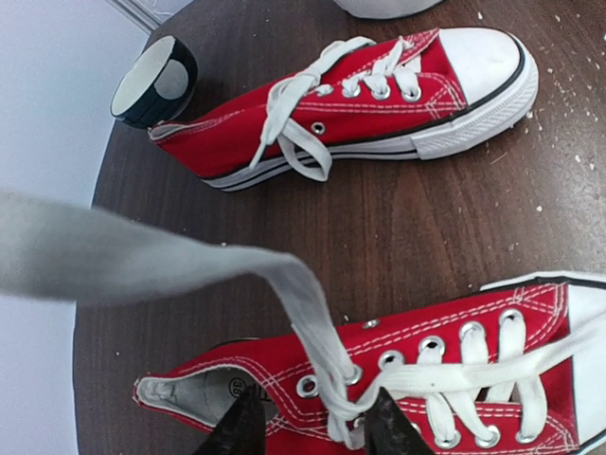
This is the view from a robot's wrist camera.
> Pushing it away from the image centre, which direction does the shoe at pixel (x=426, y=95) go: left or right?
Right.
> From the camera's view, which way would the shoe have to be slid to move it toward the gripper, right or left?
Left.
